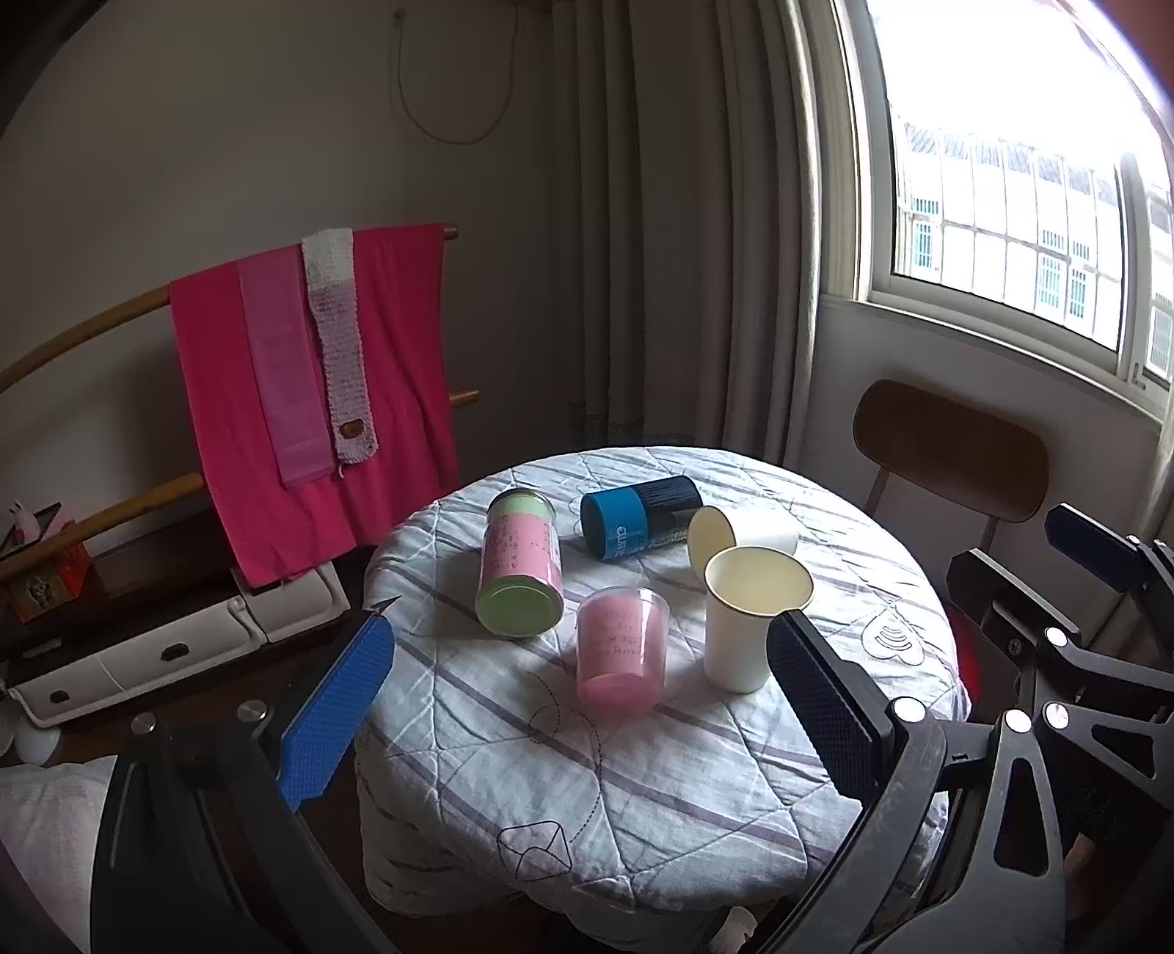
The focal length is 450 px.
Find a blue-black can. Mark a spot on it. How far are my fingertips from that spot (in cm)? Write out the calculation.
Where the fingertips would meet: at (575, 602), depth ≈ 13.1 cm
Blue-black can: at (650, 514), depth ≈ 41.1 cm
Forward = object depth − fingertip depth = 41.1 − 13.1 = 28.0 cm
Right of the fingertips ≈ 6.8 cm
Down from the fingertips ≈ -0.7 cm
Distance = √(forward² + right² + down²) = √(28.0² + 6.8² + (-0.7)²) = 28.8 cm
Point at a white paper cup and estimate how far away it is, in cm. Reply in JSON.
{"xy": [752, 584], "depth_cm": 29.9}
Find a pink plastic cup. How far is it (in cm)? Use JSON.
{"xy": [621, 621], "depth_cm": 28.1}
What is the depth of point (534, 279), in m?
1.464
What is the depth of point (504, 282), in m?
1.405
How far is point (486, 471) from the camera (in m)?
1.599
